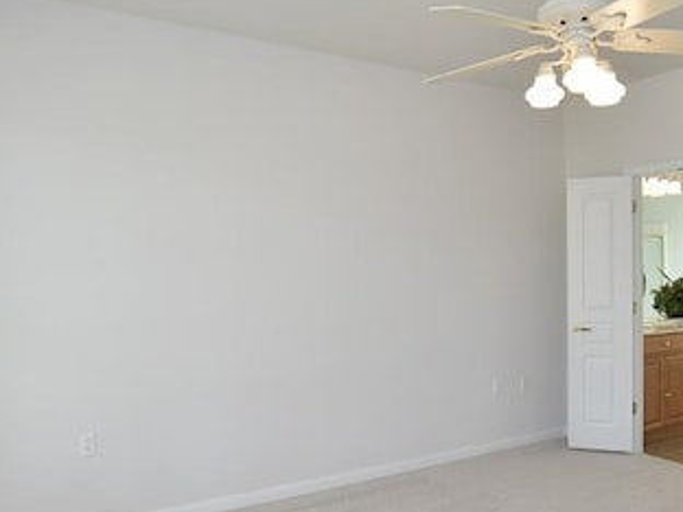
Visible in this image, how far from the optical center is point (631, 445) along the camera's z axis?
463 centimetres

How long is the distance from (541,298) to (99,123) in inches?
136

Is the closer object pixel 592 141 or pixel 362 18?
pixel 362 18

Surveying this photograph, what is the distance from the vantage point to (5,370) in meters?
3.19

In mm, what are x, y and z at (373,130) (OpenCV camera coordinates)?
(222, -836, 4302)

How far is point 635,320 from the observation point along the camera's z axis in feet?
15.3

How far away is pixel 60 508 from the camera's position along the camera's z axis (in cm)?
329

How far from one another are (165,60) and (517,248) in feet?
9.49

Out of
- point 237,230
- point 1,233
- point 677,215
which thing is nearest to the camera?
point 1,233

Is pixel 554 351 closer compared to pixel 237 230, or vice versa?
pixel 237 230

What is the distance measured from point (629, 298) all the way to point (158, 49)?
362 centimetres

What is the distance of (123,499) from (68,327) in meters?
0.98

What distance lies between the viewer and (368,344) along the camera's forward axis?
14.0 feet

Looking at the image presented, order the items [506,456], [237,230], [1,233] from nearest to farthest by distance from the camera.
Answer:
[1,233], [237,230], [506,456]

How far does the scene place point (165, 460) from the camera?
355 cm

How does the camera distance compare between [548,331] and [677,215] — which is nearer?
[548,331]

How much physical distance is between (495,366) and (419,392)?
2.42 feet

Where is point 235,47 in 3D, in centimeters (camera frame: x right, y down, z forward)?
(-61, -121, 380)

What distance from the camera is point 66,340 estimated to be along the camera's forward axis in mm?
3324

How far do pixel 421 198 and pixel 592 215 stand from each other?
1.38 m

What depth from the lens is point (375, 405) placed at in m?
4.27

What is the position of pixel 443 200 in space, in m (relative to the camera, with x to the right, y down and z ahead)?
(0.74, -0.40, 4.61)

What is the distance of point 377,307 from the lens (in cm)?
430
